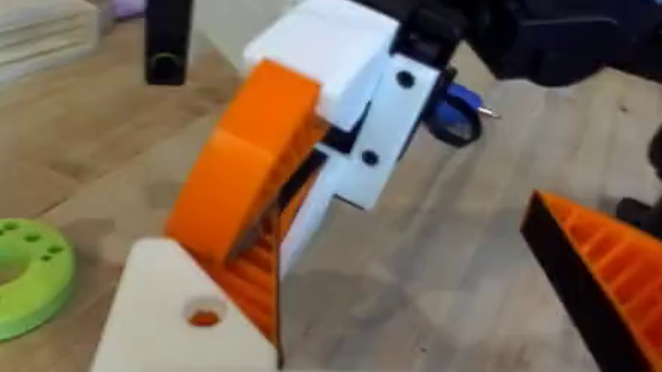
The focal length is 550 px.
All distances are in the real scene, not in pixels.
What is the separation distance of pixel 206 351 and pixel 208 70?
0.567m

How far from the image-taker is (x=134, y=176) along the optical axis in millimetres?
444

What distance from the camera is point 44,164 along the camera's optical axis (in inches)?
17.09

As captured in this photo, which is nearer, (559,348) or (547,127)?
(559,348)

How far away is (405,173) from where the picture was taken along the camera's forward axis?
20.71 inches

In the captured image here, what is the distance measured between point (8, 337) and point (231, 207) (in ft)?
0.811

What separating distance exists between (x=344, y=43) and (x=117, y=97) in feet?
1.411

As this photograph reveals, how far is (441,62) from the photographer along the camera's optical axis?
206 millimetres

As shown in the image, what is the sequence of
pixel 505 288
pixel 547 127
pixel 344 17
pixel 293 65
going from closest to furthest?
pixel 293 65
pixel 344 17
pixel 505 288
pixel 547 127

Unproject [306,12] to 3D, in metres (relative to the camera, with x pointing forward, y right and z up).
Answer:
(0.181, -0.008, 0.057)

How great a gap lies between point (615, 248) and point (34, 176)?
411mm

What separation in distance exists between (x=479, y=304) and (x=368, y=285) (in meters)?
0.079

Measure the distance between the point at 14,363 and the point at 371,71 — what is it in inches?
10.21

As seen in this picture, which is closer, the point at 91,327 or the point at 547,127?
the point at 91,327

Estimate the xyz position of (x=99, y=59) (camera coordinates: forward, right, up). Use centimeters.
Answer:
(59.7, -26.1, 14.2)

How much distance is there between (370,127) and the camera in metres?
0.214

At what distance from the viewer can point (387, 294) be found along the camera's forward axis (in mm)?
396

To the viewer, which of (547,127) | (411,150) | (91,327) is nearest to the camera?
(91,327)

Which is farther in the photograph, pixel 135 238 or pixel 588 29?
pixel 135 238

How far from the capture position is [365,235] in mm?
442

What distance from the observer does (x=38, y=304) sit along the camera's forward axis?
0.306 meters

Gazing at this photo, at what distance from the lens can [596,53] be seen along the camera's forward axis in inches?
11.05

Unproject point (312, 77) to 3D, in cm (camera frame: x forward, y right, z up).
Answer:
(15.3, -0.5, 3.0)
